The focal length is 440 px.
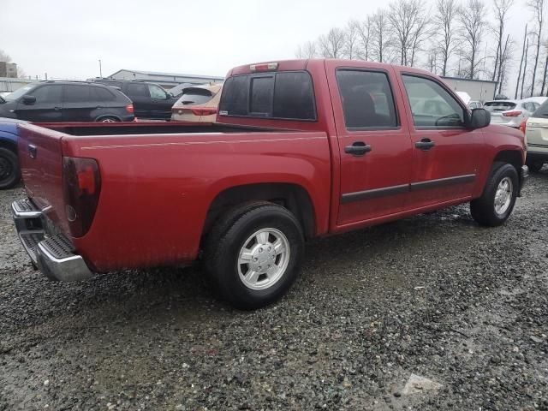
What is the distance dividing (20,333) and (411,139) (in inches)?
134

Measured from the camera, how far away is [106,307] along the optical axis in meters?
3.23

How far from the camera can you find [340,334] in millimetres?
2916

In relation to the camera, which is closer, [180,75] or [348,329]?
[348,329]

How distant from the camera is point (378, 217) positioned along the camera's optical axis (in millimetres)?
3973

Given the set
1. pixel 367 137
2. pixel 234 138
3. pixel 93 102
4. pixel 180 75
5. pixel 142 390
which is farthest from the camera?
pixel 180 75

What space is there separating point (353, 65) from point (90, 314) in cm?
287

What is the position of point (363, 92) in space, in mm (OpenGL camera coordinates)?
(767, 965, -3803)

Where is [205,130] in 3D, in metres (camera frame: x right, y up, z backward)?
(-0.71, 0.77, -4.57)

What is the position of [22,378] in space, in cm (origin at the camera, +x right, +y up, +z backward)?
(-139, -95, -245)

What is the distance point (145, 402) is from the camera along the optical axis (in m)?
2.27

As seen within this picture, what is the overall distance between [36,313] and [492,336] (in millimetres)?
3121

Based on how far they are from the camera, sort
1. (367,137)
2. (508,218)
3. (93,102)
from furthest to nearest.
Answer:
(93,102)
(508,218)
(367,137)

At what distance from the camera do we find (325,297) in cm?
345

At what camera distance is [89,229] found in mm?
2488

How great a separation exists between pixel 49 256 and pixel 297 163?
1.71 meters

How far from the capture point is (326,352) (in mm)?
2725

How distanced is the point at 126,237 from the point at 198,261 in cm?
69

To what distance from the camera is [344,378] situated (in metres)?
2.48

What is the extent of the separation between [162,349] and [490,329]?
85.7 inches

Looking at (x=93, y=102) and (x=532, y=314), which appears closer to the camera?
(x=532, y=314)

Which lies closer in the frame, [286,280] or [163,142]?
[163,142]

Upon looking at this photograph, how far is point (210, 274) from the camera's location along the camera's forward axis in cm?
300
